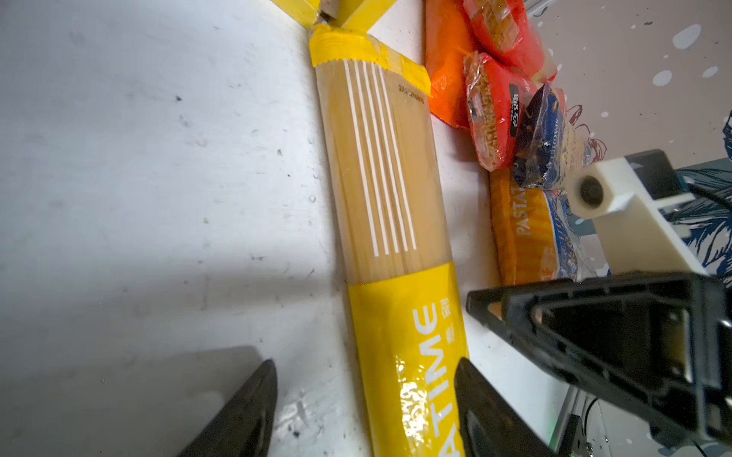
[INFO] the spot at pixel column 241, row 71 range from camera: 11.1 centimeters
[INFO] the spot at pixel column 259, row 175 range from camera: 10.8 centimeters
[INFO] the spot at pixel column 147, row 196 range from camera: 8.2 centimeters
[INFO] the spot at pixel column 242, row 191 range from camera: 10.2 centimeters
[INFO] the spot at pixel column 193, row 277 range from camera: 8.7 centimeters
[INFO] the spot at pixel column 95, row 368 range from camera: 6.8 centimeters
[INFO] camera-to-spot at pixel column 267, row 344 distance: 9.9 centimeters
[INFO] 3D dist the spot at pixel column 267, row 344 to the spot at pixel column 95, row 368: 4.7 centimeters
